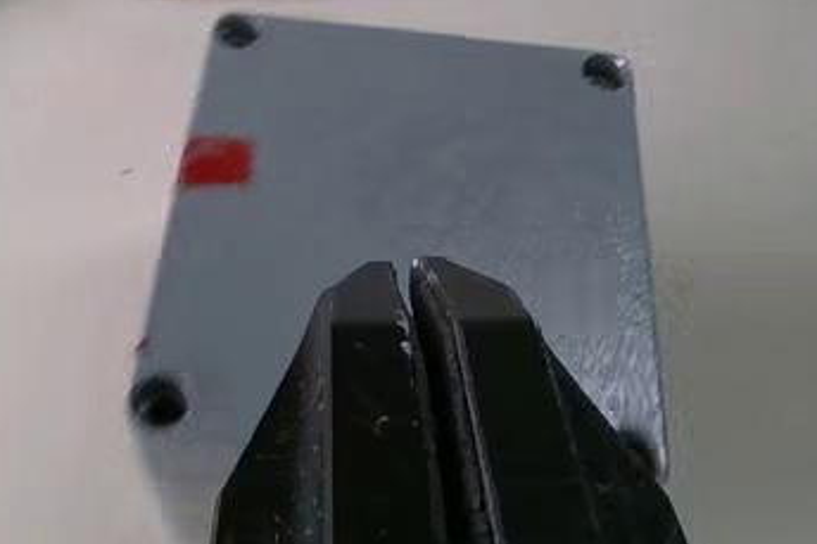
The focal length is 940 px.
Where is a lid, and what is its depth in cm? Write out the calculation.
Position in the image: (407, 172)
Endpoints: (153, 283), (648, 239)
Size in the image = sqrt((648 - 153)**2 + (283 - 239)**2) = 497 px
True size ~ 7.2 cm
Distance from the camera = focal length * true size / size in the image = 940 * 7.2 / 497 = 13.6 cm
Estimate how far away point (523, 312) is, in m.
0.079
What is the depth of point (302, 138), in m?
0.147
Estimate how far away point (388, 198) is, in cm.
14.2
